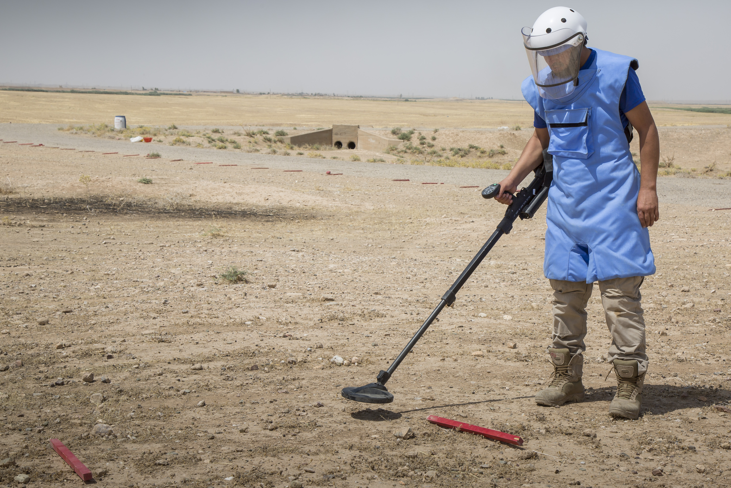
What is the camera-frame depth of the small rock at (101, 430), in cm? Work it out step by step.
Edge pixels: (91, 431), (113, 431)
Real size across the line of sight ≈ 11.2 cm
Size in pixels = 113 - 91 = 22 px
Focal length ≈ 610 px
Depth = focal length · real size / size in pixels = 610 · 11.2 / 22 = 310.5 cm
